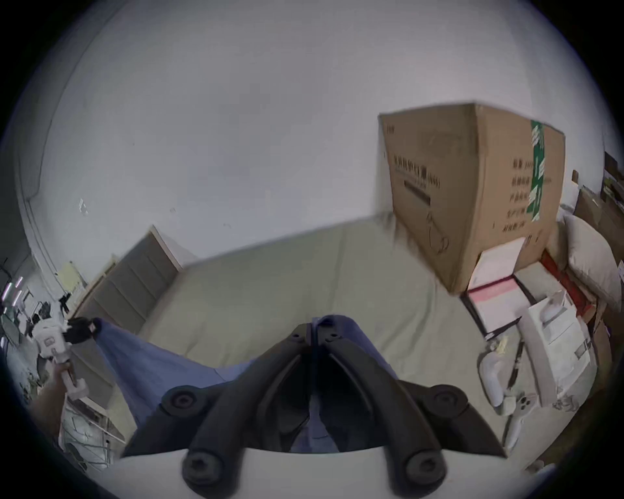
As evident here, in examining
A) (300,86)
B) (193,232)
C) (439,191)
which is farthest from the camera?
(193,232)

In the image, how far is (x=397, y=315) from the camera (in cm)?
45.4

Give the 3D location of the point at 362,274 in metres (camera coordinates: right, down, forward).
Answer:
(0.177, 0.085, 0.620)

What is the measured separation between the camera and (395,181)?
76.2 cm

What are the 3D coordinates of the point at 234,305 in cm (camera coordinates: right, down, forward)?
(-30.6, 22.3, 67.2)

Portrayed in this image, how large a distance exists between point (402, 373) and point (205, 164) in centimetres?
114.7

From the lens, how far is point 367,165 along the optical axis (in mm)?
803

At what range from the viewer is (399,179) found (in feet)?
2.29

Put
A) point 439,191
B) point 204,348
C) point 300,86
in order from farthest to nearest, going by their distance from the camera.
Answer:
point 300,86, point 204,348, point 439,191

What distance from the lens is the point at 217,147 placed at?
74.4cm

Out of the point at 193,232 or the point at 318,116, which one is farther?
the point at 193,232

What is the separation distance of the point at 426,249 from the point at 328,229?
0.50 metres

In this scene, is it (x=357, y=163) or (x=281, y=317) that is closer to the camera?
(x=281, y=317)

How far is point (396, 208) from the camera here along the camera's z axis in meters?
0.86

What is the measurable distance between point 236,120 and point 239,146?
13.2 centimetres

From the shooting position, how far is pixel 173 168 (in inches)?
30.93

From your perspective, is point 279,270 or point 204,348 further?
point 279,270

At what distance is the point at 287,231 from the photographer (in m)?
1.01

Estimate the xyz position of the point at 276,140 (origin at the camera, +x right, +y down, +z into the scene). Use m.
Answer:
(-0.161, -0.499, 0.742)

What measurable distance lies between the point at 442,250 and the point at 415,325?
242mm

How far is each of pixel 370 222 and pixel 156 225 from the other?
1401mm

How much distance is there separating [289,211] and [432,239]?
68.6 centimetres

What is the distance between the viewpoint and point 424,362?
12.84 inches
